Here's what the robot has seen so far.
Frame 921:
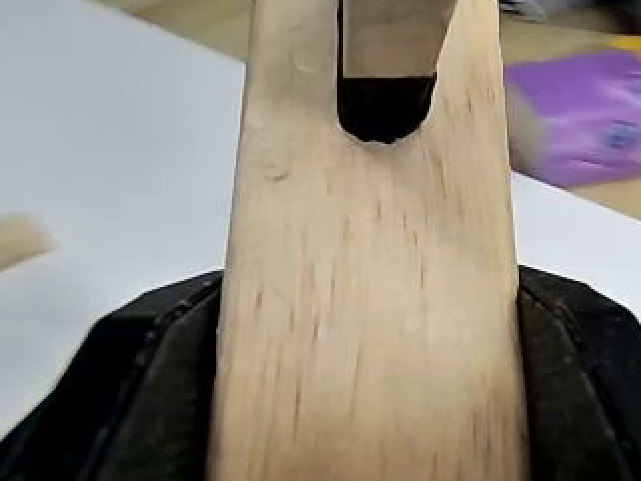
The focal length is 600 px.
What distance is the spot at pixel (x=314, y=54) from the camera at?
9.7 centimeters from the camera.
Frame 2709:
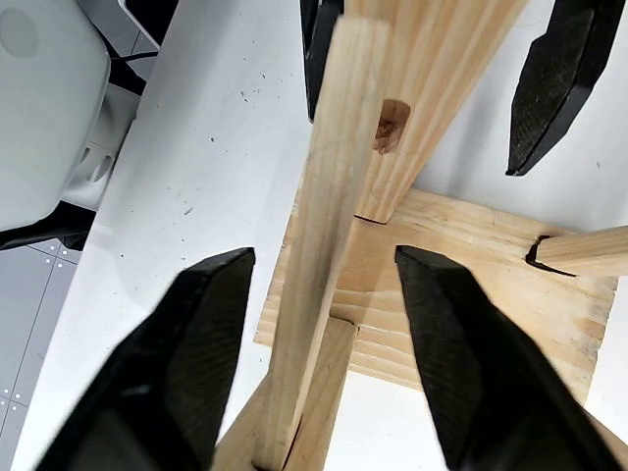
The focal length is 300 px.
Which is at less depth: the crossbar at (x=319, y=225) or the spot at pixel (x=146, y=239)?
That's the crossbar at (x=319, y=225).
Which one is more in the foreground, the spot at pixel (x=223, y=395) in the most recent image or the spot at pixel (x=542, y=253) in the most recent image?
The spot at pixel (x=223, y=395) in the most recent image is the nearer one.
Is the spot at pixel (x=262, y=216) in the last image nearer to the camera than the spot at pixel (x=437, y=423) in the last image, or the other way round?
I'd say the spot at pixel (x=437, y=423) in the last image.
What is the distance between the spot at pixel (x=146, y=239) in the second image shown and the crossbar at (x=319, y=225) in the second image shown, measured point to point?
Roughly 22.4 centimeters in a straight line.
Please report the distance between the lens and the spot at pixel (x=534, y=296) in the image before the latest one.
Maybe 8.1 centimeters.
